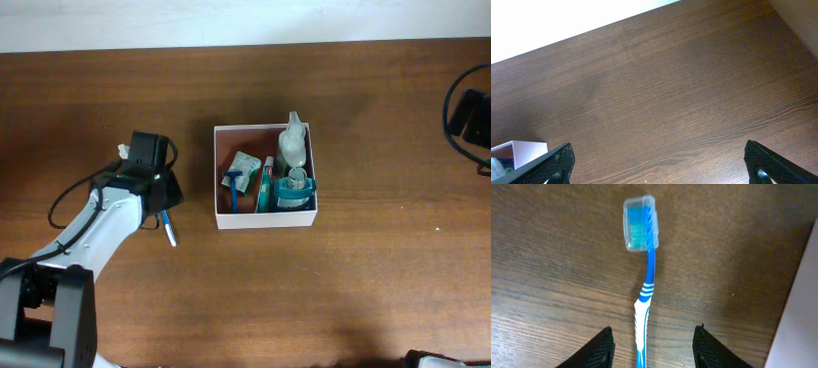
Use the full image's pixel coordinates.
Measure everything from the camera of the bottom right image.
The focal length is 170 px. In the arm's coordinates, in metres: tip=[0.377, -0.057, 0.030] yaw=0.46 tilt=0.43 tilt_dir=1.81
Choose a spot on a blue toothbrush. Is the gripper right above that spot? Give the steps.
Blue toothbrush: at (643, 311)
Spot straight below the gripper: (649, 316)
Error right in the image ≈ -0.003 m
Error up in the image ≈ 0.005 m
Image right, in the arm's axes = (cos(yaw), sin(yaw)) = (cos(0.46), sin(0.46)) = (0.896, 0.444)
Image up, in the arm's axes = (-sin(yaw), cos(yaw)) = (-0.444, 0.896)
Move = error right * image right + error up * image up = -0.003 * (0.896, 0.444) + 0.005 * (-0.444, 0.896) = (-0.005, 0.003) m
Goal = tip + move = (0.377, -0.057) + (-0.005, 0.003) = (0.372, -0.054) m
Length of the move = sqrt((-0.005)^2 + 0.003^2) = 0.006 m
Lined up (within 0.02 m)? 0.006 < 0.02, so yes
